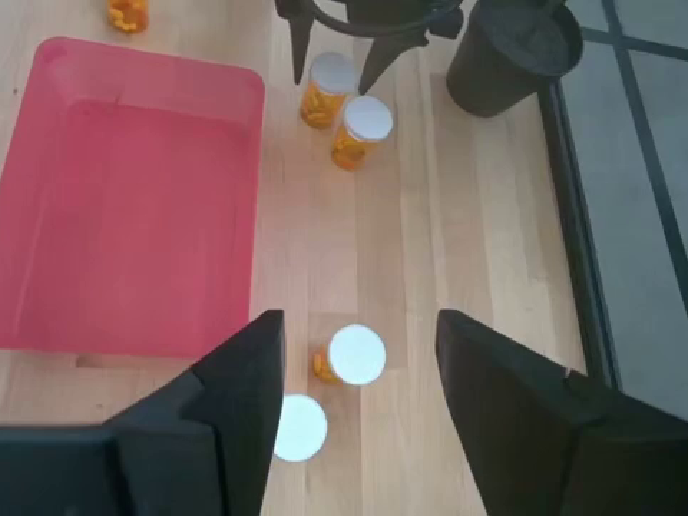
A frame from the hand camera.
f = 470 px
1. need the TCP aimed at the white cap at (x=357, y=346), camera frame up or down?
down
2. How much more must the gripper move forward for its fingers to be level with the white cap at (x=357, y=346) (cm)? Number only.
21.3
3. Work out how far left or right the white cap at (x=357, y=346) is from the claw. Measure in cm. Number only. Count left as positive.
-2.8
